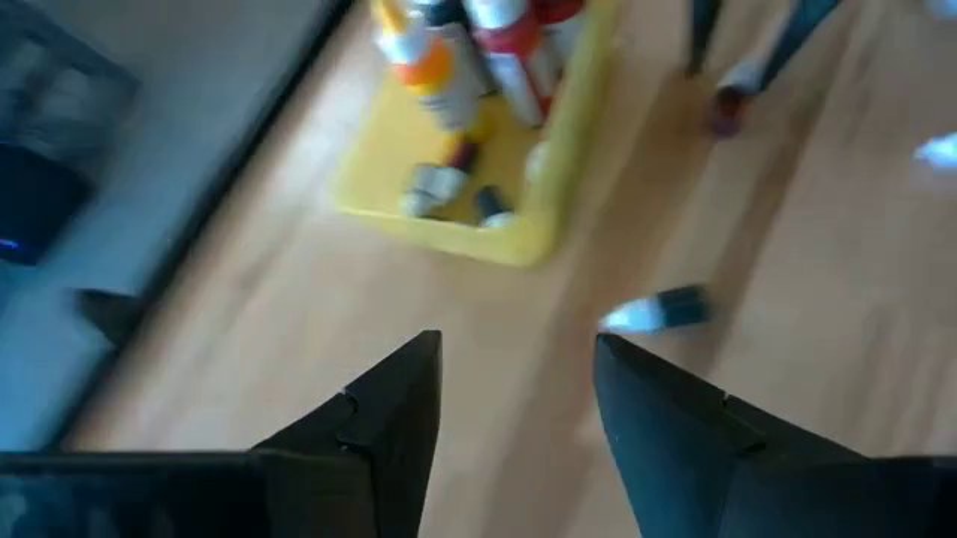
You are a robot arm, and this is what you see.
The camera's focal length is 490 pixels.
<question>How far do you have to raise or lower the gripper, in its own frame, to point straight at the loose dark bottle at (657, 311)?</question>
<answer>down 4.7 cm</answer>
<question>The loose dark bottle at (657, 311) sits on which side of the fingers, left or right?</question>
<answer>right</answer>
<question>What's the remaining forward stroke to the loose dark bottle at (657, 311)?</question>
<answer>approximately 13.0 cm</answer>
